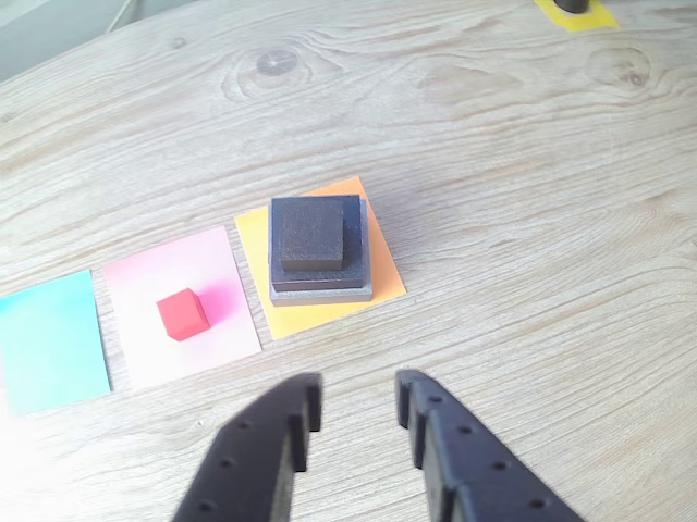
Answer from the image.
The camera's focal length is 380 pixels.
The photo places the red cube at (181, 315) at a depth of 37 centimeters.
The estimated depth of the spot at (253, 388) from the camera is 36 centimeters.
distance from the red cube at (181, 315) to the spot at (253, 388) is roughly 10 centimeters
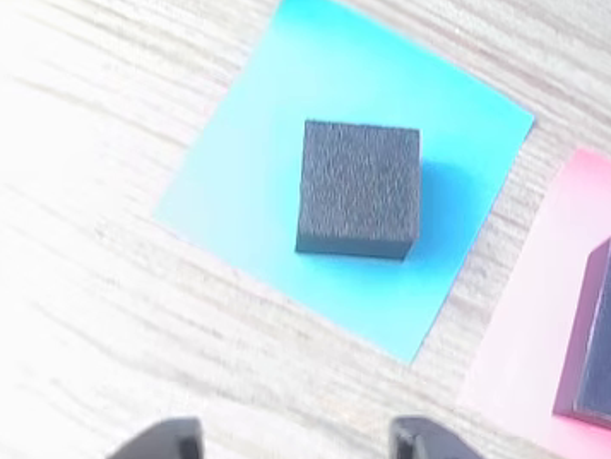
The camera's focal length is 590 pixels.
The photo places the spot at (408, 319) at a depth of 34 centimeters.
The estimated depth of the spot at (440, 244) from the camera is 35 centimeters.
distance from the spot at (462, 413) to the spot at (440, 244) is roughly 10 centimeters
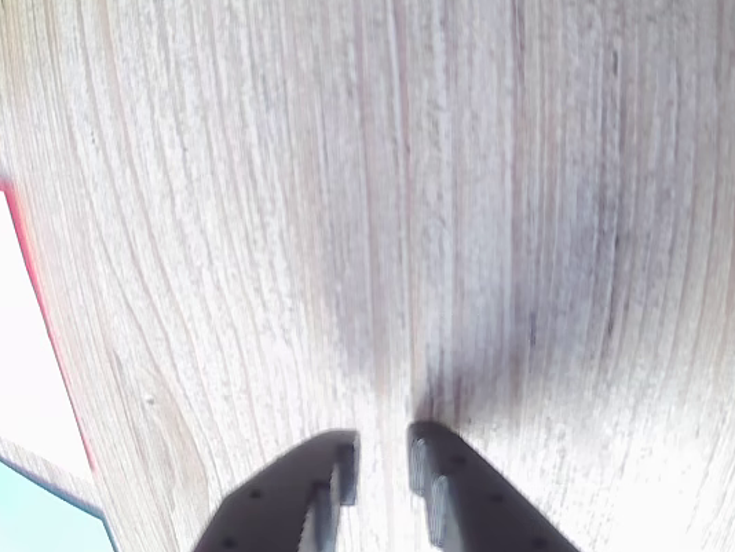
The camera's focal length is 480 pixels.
The photo places the spot at (629, 276) at a depth of 10 centimeters.
The estimated depth of the counter at (487, 204) from the camera is 10 centimeters.
distance from the spot at (621, 201) to the spot at (435, 83) is roughly 4 centimeters
